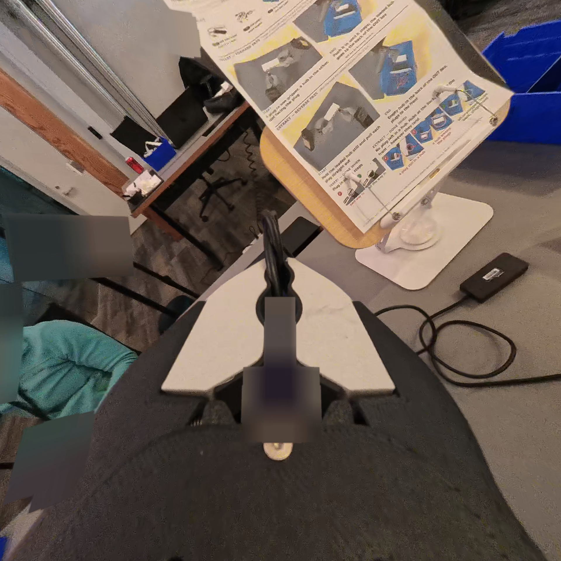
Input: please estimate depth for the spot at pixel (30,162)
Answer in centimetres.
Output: 280.2
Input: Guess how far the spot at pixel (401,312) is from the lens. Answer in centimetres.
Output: 43.3
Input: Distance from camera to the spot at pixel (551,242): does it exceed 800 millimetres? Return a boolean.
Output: false
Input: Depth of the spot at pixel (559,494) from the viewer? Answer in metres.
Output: 0.257
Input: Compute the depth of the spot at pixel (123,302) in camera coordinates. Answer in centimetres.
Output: 274.8
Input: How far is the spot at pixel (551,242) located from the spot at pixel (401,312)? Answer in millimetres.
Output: 247
